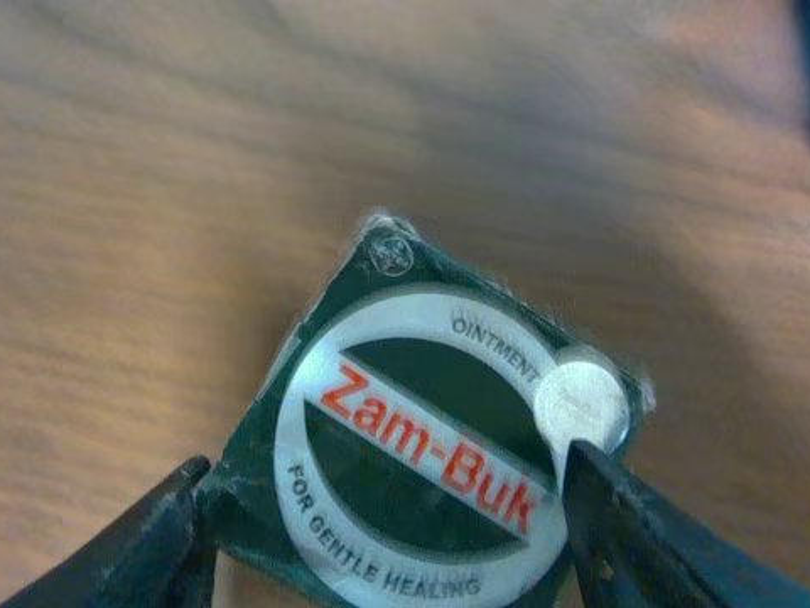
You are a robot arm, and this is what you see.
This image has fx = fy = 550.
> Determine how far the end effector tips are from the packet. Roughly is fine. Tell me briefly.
From the fingertips, the distance to the packet comes to 1 cm.
